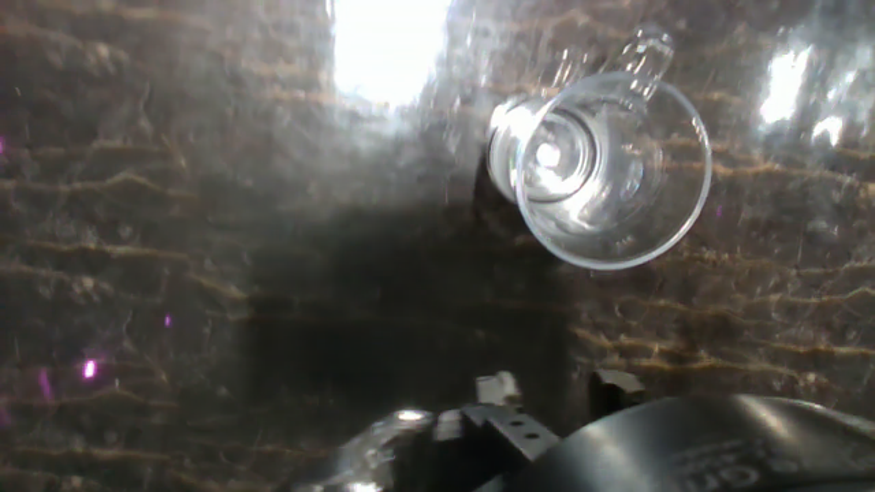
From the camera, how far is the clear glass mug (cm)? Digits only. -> 40.2
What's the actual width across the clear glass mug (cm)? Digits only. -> 9.2
